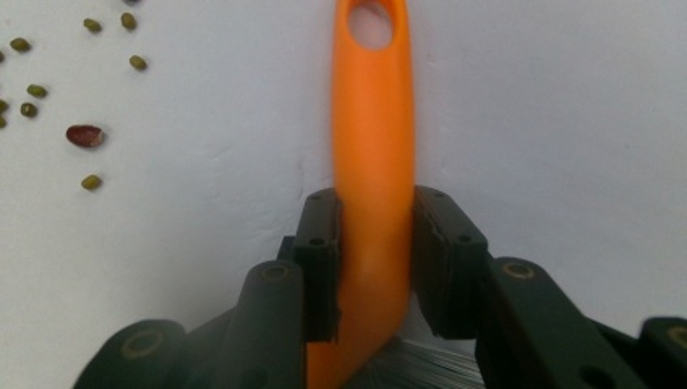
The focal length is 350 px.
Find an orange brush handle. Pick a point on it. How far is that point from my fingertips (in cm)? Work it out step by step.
Where the fingertips would meet: pixel (370, 214), depth ≈ 11.2 cm
Orange brush handle: pixel (373, 136), depth ≈ 8.8 cm
Ahead = object depth − fingertip depth = 8.8 − 11.2 = -2.4 cm
Right of the fingertips ≈ -0.1 cm
Down from the fingertips ≈ -2.1 cm
Total distance = √(ahead² + right² + down²) = √((-2.4)² + (-0.1)² + (-2.1)²) = 3.2 cm
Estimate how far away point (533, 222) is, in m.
0.11
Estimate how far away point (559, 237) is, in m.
0.11
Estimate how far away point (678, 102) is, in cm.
11.4
